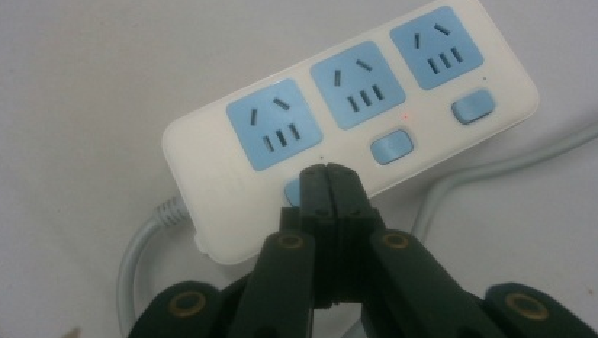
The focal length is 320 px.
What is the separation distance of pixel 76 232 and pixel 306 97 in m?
0.137

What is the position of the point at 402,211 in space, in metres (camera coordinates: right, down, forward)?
(0.054, 0.022, 0.164)

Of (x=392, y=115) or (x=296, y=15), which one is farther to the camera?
(x=296, y=15)

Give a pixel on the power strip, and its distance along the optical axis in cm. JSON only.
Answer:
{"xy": [353, 132], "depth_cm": 14.0}

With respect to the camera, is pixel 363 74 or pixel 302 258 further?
pixel 363 74

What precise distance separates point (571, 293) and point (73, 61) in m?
0.293

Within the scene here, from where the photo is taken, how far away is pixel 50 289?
158 mm

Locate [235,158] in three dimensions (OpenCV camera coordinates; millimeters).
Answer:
(-28, -4, 138)

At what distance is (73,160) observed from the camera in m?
0.168

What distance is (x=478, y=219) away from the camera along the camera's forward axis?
163mm

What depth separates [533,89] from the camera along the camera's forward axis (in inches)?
5.70

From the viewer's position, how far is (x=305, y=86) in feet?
0.473

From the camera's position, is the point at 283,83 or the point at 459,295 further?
the point at 283,83

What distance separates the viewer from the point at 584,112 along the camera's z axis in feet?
0.568

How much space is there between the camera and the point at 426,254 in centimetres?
6.6

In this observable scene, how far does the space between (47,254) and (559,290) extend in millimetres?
260

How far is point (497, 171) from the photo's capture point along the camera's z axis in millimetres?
161
